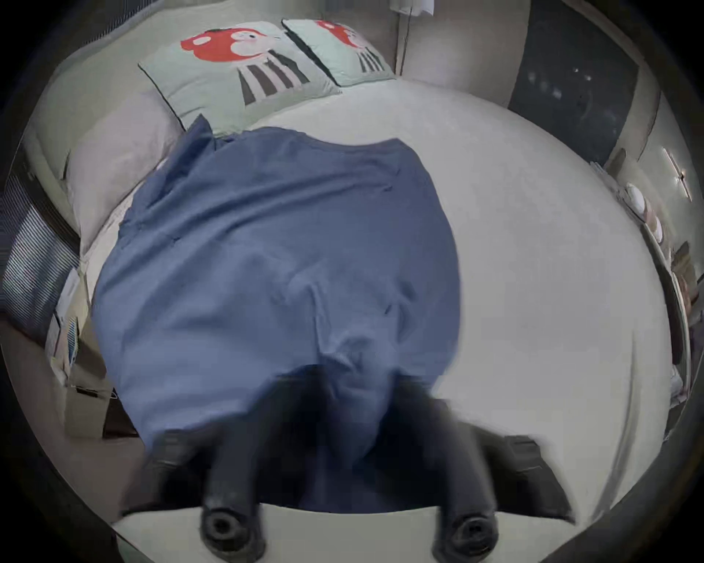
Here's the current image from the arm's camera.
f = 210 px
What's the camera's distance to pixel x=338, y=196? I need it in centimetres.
The picture puts pixel x=338, y=196 at a depth of 18.1 centimeters.
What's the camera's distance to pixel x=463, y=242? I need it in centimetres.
The picture puts pixel x=463, y=242 at a depth of 15.9 centimeters.
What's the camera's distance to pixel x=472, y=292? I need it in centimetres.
The picture puts pixel x=472, y=292 at a depth of 14.1 centimeters.
